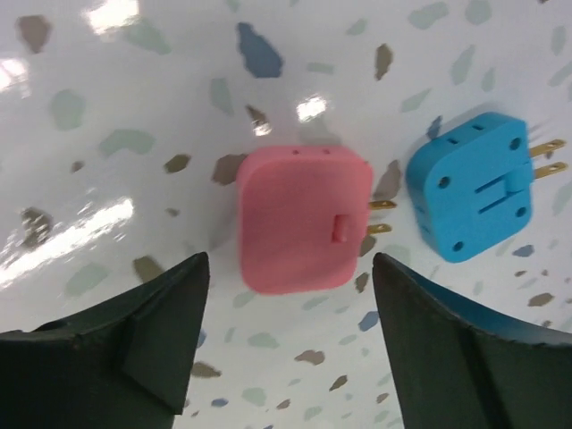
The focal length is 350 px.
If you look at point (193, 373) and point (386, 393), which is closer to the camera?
point (193, 373)

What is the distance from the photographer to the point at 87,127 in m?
0.123

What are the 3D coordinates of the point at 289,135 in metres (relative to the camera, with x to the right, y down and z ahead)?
(-0.002, -0.034, 0.142)

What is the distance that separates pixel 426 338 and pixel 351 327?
0.395 ft

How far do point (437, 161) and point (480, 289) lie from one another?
0.375 feet

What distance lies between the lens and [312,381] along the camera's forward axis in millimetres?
221

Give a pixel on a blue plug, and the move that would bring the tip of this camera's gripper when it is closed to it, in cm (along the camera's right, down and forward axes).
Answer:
[474, 191], offset (8.4, -3.1, 1.0)

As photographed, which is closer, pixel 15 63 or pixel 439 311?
pixel 439 311

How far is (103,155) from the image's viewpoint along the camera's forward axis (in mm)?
128

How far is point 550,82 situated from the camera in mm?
161

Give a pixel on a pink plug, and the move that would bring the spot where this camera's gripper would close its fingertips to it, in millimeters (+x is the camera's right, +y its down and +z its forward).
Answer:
(303, 219), offset (6, -18, -5)

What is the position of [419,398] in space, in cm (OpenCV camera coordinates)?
(3.5, 4.9, 9.6)

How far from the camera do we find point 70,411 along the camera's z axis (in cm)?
6.2

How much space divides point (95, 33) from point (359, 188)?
107 mm

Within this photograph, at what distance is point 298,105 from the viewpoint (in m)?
0.138

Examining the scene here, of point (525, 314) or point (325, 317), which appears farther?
point (525, 314)

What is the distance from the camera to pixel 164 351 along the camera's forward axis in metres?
0.099

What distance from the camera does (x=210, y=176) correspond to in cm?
14.2

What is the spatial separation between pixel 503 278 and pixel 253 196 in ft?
0.583
